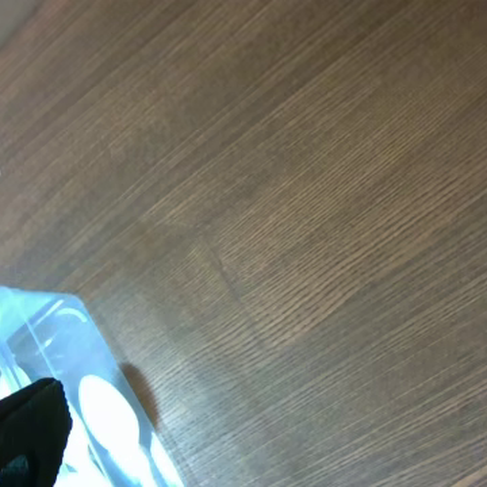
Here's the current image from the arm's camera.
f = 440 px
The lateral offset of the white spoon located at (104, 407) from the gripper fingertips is 12.6 cm left.
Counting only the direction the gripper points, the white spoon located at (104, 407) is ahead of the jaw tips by 16.1 cm.
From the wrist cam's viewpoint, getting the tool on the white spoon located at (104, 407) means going down.
